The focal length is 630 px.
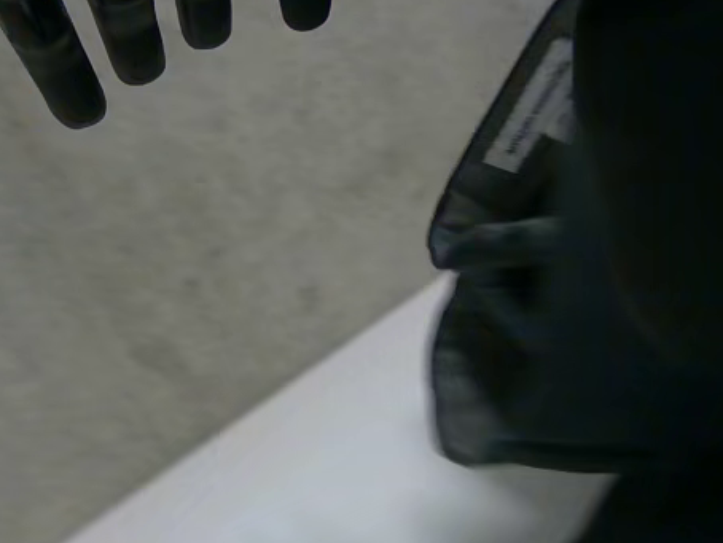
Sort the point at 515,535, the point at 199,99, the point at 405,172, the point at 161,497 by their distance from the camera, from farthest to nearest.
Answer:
the point at 405,172 > the point at 199,99 > the point at 161,497 > the point at 515,535

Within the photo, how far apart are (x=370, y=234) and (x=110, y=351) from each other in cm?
32.8

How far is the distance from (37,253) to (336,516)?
1.240 ft

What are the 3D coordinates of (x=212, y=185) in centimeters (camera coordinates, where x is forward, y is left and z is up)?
(66.2, 16.0, 9.2)

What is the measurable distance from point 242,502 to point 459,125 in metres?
0.57

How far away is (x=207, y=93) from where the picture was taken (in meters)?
0.67

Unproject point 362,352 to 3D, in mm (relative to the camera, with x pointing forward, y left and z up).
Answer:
(679, 0, -88)

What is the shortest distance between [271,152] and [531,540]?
0.51 metres

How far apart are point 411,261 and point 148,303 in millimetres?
329

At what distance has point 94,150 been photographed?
60.1 cm

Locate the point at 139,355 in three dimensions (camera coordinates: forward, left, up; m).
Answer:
(0.614, 0.223, -0.085)

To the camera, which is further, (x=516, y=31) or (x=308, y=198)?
(x=516, y=31)

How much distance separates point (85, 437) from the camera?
58.4 centimetres

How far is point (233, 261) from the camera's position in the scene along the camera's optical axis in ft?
2.20

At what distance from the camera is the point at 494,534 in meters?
0.32

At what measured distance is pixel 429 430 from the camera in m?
0.45

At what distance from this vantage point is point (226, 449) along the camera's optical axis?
59.8 centimetres

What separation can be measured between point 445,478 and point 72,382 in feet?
1.25

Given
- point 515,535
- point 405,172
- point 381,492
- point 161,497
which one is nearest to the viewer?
point 515,535

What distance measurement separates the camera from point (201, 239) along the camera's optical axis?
65.3 centimetres

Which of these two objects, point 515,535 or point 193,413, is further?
point 193,413

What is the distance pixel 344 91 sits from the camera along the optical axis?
0.75 m
